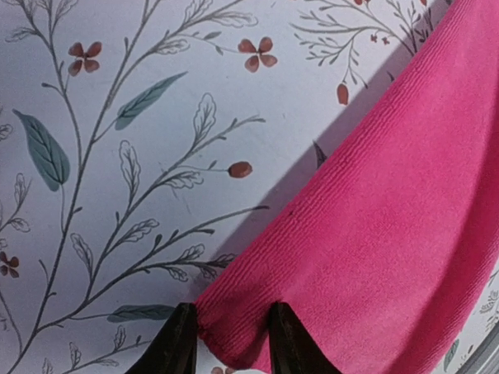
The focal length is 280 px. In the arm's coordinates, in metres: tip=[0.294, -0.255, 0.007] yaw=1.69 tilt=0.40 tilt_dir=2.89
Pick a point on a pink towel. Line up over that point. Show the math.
Pink towel: pixel (380, 254)
Spot straight below the gripper: (233, 314)
Error right in the picture ≈ 0.060 m
Error up in the picture ≈ 0.018 m
Picture right, in the arm's axes = (cos(yaw), sin(yaw)) = (cos(1.69), sin(1.69)) = (-0.119, 0.993)
Picture up, in the arm's axes = (-sin(yaw), cos(yaw)) = (-0.993, -0.119)
Move = error right × picture right + error up × picture up = 0.060 × (-0.119, 0.993) + 0.018 × (-0.993, -0.119) = (-0.025, 0.057) m
Goal = tip + move = (0.294, -0.255) + (-0.025, 0.057) = (0.269, -0.198) m
Length of the move = √((-0.025)² + 0.057²) = 0.062 m
Lined up to begin with (within 0.02 m)? 0.062 ≥ 0.02, so no
